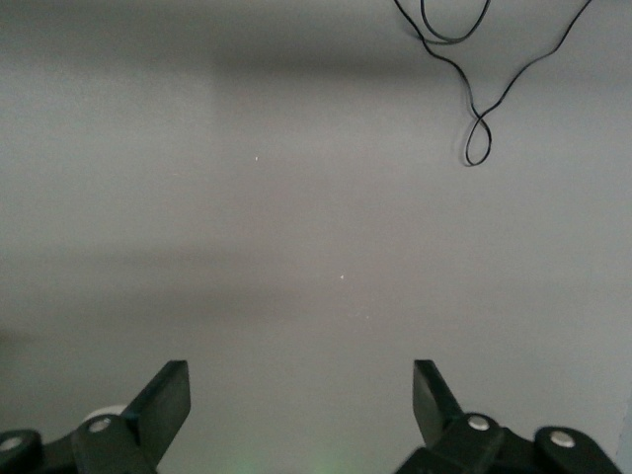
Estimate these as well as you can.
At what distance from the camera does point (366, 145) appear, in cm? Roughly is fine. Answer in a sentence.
The distance between the lens and point (366, 145) is 60 centimeters.
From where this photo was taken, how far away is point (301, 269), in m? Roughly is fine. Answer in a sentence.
From the viewpoint of this photo, point (301, 269) is 0.64 meters away.
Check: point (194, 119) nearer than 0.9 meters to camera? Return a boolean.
True
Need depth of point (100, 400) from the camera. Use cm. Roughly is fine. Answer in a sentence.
The range from the camera to point (100, 400) is 66 centimeters.
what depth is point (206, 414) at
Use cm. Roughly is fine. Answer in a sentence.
Measured from the camera, point (206, 414) is 69 centimeters away.
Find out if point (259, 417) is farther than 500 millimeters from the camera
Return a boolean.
True
